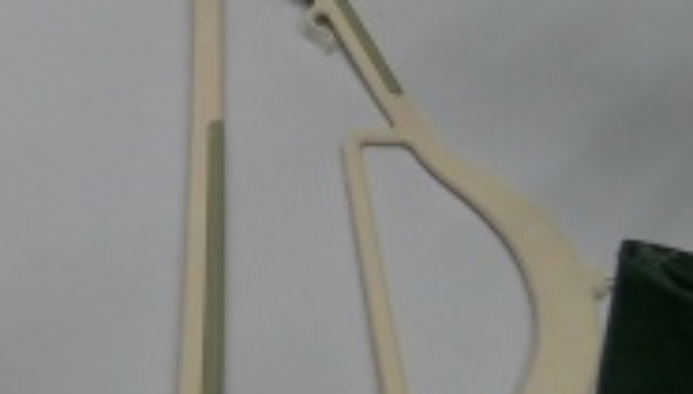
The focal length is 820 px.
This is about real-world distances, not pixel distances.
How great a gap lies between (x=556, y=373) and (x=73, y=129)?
18.7cm

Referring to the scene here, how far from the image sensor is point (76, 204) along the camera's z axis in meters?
0.269

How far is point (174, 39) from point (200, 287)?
15.0 cm

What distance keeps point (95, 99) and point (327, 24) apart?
0.118 metres

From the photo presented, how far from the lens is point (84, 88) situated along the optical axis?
0.321 m

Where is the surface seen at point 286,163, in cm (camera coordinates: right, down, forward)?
(-2.3, -1.2, 30.2)

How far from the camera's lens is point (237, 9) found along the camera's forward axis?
0.384 metres

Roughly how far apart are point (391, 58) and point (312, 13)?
0.044 metres

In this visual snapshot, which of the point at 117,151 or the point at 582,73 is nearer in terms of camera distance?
the point at 117,151

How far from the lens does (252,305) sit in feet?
0.811

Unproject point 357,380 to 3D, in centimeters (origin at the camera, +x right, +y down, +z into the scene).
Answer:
(0.3, 5.2, 23.3)

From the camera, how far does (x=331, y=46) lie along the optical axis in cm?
36.6

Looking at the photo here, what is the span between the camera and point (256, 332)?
0.240 m

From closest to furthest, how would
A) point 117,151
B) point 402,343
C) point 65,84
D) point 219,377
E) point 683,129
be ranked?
1. point 219,377
2. point 402,343
3. point 117,151
4. point 65,84
5. point 683,129

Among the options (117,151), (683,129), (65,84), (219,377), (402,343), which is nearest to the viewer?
(219,377)

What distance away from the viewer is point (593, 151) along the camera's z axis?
334mm

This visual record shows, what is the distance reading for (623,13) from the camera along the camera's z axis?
0.424 m

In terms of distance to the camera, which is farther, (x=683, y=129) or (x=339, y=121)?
(x=683, y=129)

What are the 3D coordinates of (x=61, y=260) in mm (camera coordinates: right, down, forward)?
(-90, 20, 248)

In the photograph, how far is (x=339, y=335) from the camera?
244 millimetres

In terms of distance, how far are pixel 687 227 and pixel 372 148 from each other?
0.111m

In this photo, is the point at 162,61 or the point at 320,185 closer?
the point at 320,185

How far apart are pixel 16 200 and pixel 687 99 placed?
0.275 m
